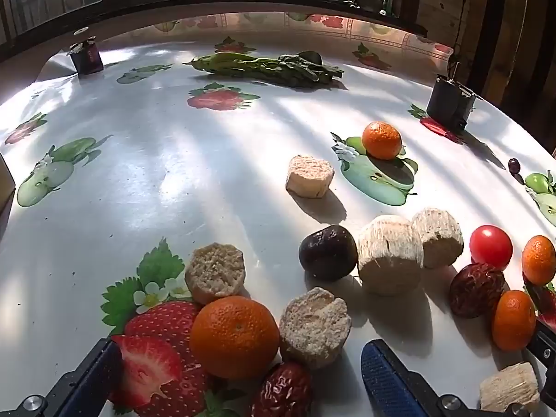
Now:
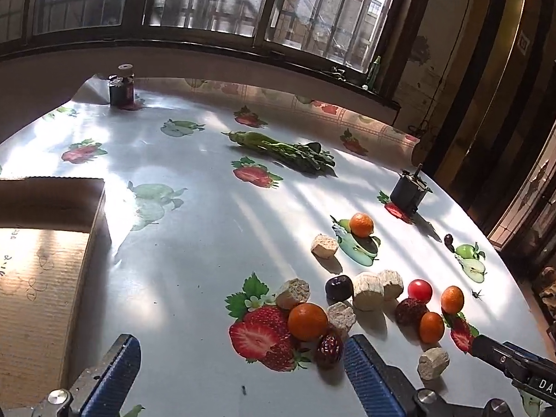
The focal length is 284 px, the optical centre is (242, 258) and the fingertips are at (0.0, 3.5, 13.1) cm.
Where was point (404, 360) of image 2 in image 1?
[457, 388]
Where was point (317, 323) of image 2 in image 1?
[243, 346]
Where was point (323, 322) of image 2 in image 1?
[260, 341]
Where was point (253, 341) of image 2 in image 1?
[133, 373]
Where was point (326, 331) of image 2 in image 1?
[273, 362]
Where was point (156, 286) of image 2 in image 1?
[26, 280]
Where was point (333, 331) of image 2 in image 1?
[292, 361]
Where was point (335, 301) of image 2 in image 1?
[315, 283]
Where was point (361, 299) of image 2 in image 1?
[374, 274]
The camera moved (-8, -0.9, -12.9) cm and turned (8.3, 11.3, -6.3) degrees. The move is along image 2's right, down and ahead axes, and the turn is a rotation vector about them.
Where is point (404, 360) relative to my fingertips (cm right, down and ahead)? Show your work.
Match in image 1: (457, 388)
Lens distortion: too large to triangulate
Depth ≈ 22.8 cm
Right of the camera ≈ 15.5 cm
Down from the camera ≈ 9.8 cm
Offset = (right, down, depth) − fingertips = (15.5, 9.8, 22.8) − (0.0, 3.5, 13.1) = (15.5, 6.3, 9.7) cm
Would the fingertips close on that exact spot? no
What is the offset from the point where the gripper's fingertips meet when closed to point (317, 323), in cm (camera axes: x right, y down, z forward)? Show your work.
Match in image 1: (243, 346)
Lens distortion: small
Without the rotation = (243, 346) rotated by (-8.3, -11.3, 6.3) degrees = (172, 393)
Disparity in x = 172 − 317 = -145 px
Pixels from centre = 172 − 242 = -70 px
Depth = (focal length × move right − pixels from centre × move ahead) / disparity = (284 × (-8) − (-70) × (-12.9)) / (-145) = (-2272 − 903) / (-145) = -3175 / (-145) = 21.9 cm
Right of the camera ≈ 6.0 cm
Down from the camera ≈ 5.3 cm
Offset = (right, down, depth) − fingertips = (6.0, 5.3, 21.9) − (0.0, 3.5, 13.1) = (6.0, 1.8, 8.8) cm
Would the fingertips close on that exact spot? no
